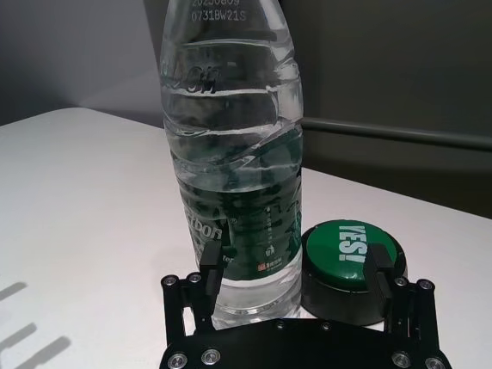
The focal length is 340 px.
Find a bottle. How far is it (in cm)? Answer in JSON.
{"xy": [232, 94], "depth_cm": 11.5}
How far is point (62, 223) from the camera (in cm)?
33.2
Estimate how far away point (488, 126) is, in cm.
69.7
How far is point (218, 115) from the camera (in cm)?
11.7
